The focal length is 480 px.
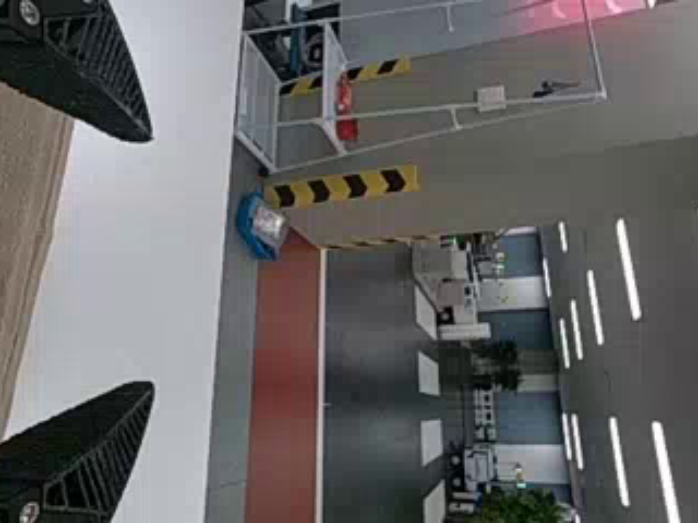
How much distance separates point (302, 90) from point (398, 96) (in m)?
0.54

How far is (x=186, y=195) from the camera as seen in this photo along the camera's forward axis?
19.48 inches

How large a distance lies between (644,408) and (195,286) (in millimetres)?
6636

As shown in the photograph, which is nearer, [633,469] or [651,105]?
[651,105]

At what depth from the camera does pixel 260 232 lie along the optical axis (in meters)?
2.19

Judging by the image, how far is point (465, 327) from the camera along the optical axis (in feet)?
29.36

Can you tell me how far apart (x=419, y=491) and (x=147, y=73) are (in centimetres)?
618.2

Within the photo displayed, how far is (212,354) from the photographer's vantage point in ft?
1.68

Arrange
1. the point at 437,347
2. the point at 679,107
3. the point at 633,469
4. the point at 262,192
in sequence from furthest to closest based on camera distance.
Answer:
the point at 437,347
the point at 633,469
the point at 262,192
the point at 679,107

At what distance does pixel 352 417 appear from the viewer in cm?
358.1

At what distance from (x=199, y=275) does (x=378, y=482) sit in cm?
408.7

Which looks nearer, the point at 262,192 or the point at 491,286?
the point at 262,192

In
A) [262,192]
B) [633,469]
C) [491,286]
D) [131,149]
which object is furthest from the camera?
[491,286]

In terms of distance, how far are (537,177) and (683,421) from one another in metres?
3.83

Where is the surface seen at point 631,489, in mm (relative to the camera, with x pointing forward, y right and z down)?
(6689, 3971, 3211)

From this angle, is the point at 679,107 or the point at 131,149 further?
the point at 679,107

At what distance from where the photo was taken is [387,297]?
507.1cm

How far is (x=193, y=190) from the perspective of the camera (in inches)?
19.93

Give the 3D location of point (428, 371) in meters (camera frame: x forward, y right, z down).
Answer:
(7.206, 1.200, 1.670)

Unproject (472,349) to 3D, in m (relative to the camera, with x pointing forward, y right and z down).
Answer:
(13.573, 3.502, 2.520)

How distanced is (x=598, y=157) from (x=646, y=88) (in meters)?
0.34

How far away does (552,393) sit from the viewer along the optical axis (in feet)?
42.67

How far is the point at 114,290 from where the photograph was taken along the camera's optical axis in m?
0.39
